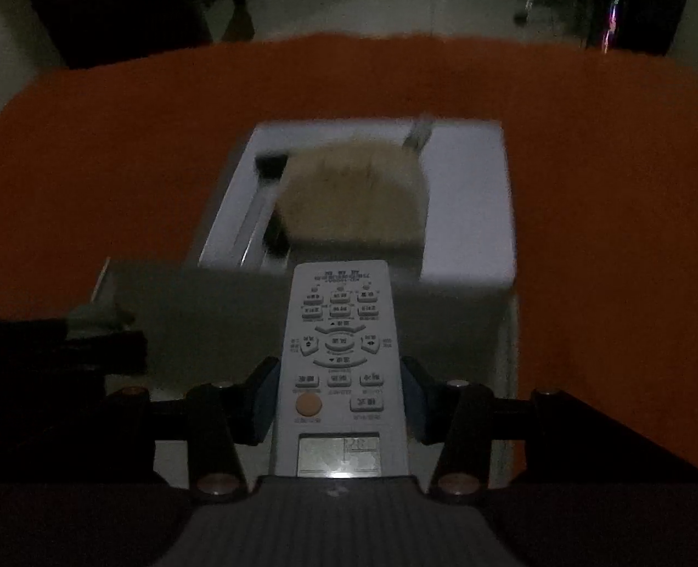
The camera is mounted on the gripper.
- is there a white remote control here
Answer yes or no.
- Yes.
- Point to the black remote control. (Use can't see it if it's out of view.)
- can't see it
